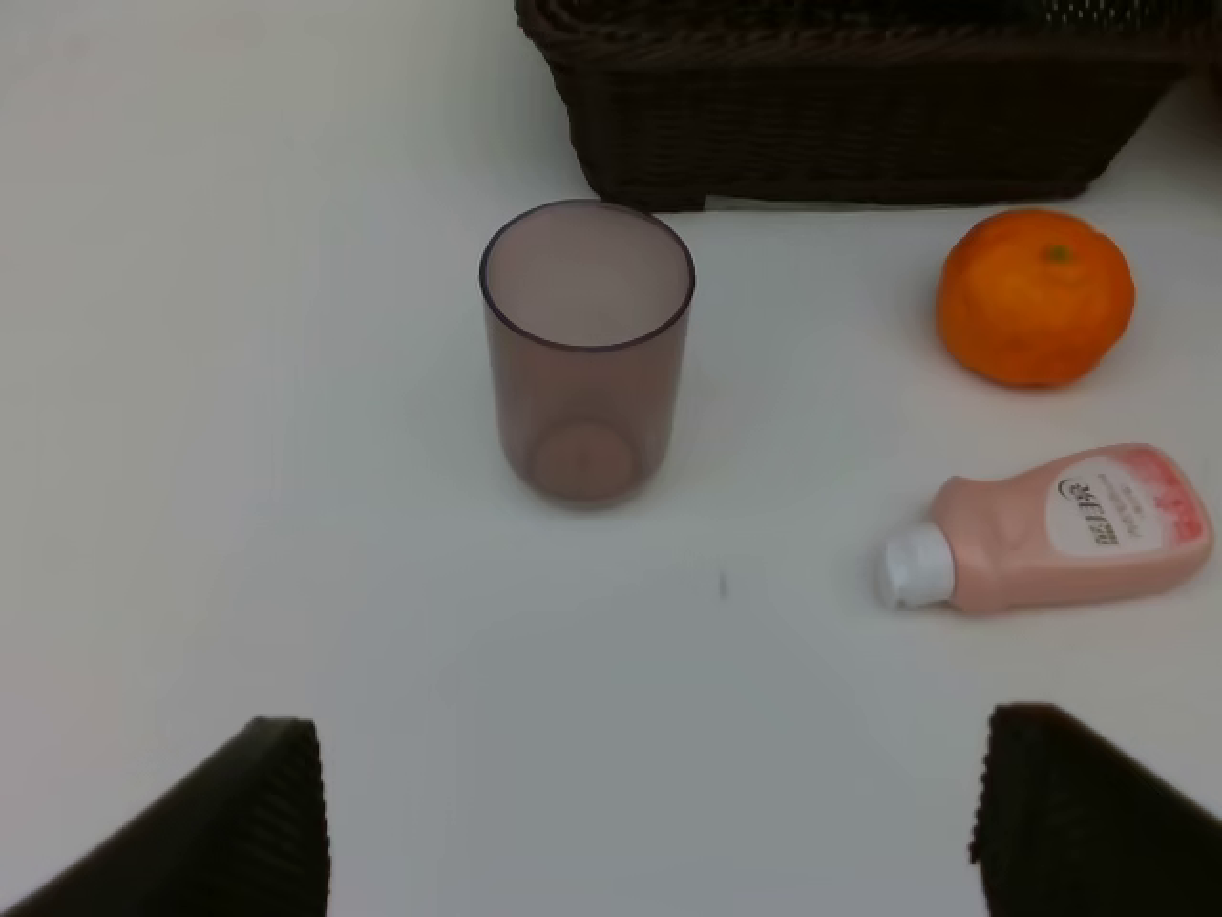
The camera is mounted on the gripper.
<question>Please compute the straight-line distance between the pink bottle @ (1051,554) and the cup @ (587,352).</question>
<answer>176 millimetres</answer>
